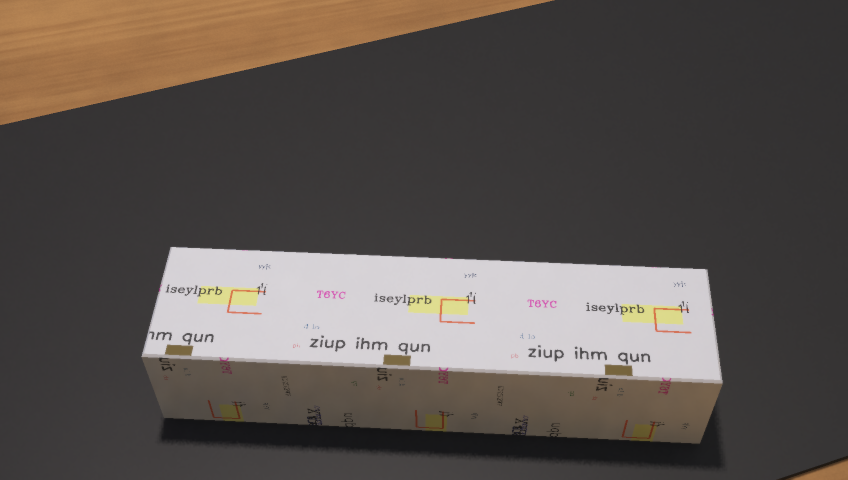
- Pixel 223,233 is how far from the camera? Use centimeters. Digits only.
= 43.9
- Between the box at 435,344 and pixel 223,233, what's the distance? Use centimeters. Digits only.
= 12.4
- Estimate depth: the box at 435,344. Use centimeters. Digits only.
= 35.6
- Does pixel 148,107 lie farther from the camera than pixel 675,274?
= yes
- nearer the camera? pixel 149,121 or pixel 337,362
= pixel 337,362
